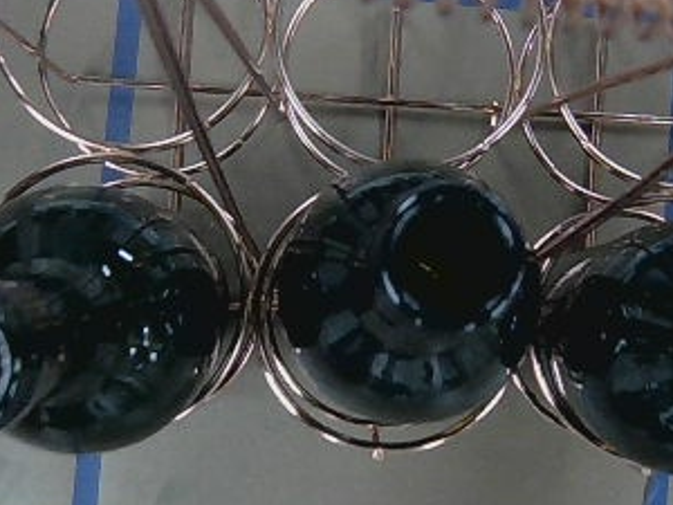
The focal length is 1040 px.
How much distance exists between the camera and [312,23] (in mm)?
441

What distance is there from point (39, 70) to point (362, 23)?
0.14 metres

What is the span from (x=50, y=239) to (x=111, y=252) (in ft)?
0.05

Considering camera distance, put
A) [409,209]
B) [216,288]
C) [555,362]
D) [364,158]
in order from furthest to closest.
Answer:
1. [364,158]
2. [555,362]
3. [216,288]
4. [409,209]

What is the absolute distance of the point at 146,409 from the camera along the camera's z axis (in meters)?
0.27

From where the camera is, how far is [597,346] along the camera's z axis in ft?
0.91

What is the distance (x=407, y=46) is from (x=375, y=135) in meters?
0.04

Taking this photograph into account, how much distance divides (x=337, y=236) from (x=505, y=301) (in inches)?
3.36

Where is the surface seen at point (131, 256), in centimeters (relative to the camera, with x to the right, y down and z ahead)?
(-5.0, 0.1, 25.8)

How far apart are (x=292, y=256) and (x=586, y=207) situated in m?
0.19

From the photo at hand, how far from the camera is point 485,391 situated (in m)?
0.27

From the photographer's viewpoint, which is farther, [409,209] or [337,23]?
[337,23]

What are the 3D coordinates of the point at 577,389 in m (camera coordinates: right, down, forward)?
(0.068, 0.039, 0.289)

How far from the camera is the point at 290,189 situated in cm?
43.7

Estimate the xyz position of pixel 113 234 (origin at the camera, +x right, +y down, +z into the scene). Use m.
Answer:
(-0.055, -0.004, 0.260)

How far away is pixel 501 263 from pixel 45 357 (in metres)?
0.09

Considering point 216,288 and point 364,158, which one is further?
point 364,158

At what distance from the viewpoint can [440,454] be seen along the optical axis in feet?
1.41

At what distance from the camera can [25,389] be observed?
18.7 centimetres

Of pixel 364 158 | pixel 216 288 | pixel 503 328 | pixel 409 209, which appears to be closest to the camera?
pixel 409 209

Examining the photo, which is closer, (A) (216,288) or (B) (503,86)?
(A) (216,288)

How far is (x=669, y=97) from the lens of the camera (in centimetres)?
43.9

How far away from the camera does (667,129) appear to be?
1.435 feet
